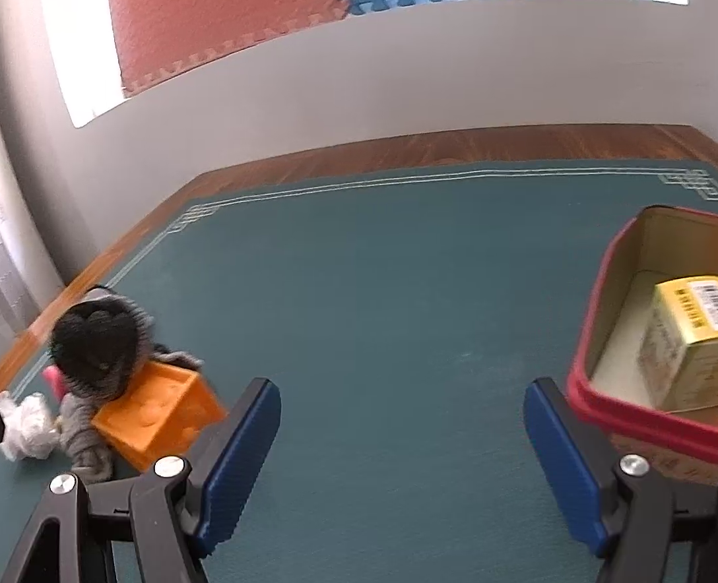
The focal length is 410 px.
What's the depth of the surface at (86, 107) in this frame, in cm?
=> 80.0
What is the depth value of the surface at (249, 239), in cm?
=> 45.0
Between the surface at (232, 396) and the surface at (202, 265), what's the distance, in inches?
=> 8.6
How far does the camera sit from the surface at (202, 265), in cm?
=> 42.7
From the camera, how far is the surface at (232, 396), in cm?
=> 25.3
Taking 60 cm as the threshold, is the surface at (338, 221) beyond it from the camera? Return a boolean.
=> false
